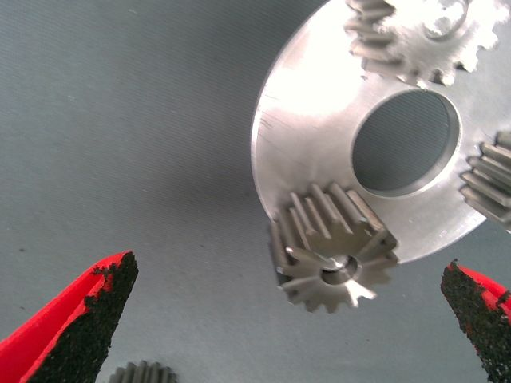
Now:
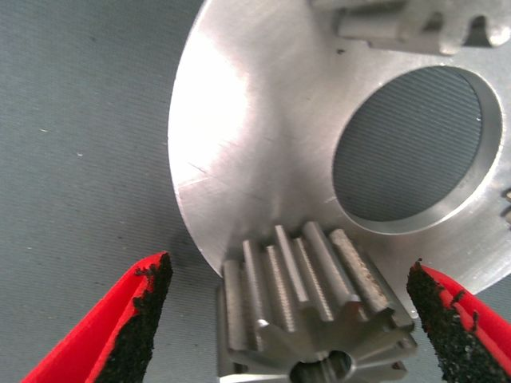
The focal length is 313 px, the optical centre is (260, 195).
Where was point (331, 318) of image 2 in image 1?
[350, 231]
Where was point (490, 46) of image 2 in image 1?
[444, 84]
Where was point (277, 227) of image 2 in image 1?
[313, 185]
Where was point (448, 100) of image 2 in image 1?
[427, 111]
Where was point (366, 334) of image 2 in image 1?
[368, 246]
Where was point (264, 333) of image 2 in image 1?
[309, 239]
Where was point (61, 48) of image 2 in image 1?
[197, 63]
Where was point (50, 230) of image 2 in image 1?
[163, 177]
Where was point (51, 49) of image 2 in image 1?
[192, 63]
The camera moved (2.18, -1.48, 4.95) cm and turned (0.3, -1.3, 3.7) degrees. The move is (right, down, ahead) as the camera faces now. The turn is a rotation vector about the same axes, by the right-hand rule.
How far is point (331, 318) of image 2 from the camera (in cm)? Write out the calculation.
In image 1: (350, 231)
Lens distortion: small
With the camera's turn undone = (350, 231) rotated by (-0.3, 1.3, -3.7) degrees = (360, 227)
Parallax in y = 227 - 318 = -91 px
Pixels from centre = 227 - 195 = 32 px
Depth = (focal length * move down - pixels from centre * move ahead) / parallax = (313 * (-1.48) - 32 * 4.95) / (-91) = (-463.24 - 158.4) / (-91) = -621.64 / (-91) = 6.8 cm
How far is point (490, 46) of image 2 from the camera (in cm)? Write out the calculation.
In image 1: (444, 84)
Lens distortion: small
With the camera's turn undone = (444, 84) rotated by (-0.3, 1.3, -3.7) degrees = (446, 72)
Parallax in x = 446 - 490 = -44 px
Pixels from centre = 446 - 260 = 186 px
Depth = (focal length * move right - pixels from centre * move ahead) / parallax = (313 * 2.18 - 186 * 4.95) / (-44) = (682.34 - 920.7) / (-44) = -238.36 / (-44) = 5.4 cm
